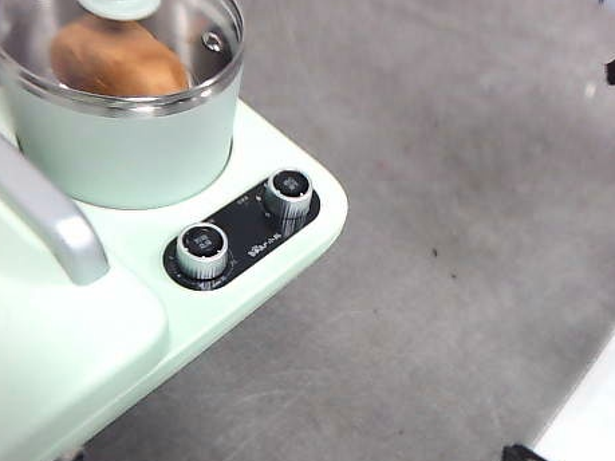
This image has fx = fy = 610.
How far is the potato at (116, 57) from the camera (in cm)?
37.8
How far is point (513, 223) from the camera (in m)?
0.56
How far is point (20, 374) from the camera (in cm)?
31.2
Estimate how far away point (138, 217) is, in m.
0.41
